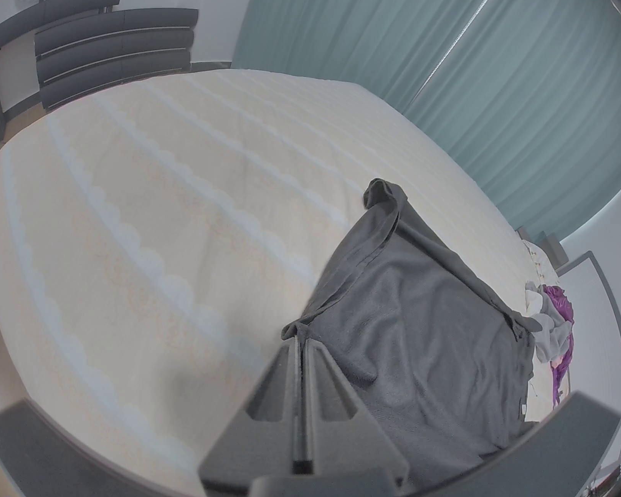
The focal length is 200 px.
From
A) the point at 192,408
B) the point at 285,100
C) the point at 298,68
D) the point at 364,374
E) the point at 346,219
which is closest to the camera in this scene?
the point at 192,408

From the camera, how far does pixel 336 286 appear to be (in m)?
0.153

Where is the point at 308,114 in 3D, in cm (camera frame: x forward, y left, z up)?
(34.6, 0.3, 26.4)

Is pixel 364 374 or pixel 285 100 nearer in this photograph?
pixel 364 374

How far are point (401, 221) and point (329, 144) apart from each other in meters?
0.174

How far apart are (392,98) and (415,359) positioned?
5.237ft

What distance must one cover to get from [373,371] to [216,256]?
0.140 metres

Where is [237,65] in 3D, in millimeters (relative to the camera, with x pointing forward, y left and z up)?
(1479, 727, 1863)

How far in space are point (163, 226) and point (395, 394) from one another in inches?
8.39

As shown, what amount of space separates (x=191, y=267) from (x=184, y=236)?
26 millimetres

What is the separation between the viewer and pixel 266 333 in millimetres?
126

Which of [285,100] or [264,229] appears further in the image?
[285,100]

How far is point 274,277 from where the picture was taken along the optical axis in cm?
14.8

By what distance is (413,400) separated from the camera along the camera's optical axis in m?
0.123

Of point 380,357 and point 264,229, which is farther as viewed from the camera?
point 264,229

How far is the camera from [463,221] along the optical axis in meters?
0.422

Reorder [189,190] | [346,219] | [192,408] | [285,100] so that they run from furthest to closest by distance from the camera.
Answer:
[285,100] > [346,219] > [189,190] > [192,408]

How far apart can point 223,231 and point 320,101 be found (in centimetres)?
46.4

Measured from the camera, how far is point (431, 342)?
0.589 feet

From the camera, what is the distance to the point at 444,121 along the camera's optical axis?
3.452ft

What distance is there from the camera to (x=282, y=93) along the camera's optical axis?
36.5 centimetres

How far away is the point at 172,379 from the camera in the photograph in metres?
0.087

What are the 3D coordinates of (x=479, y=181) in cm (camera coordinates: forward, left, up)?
(114.7, -124.5, 47.8)
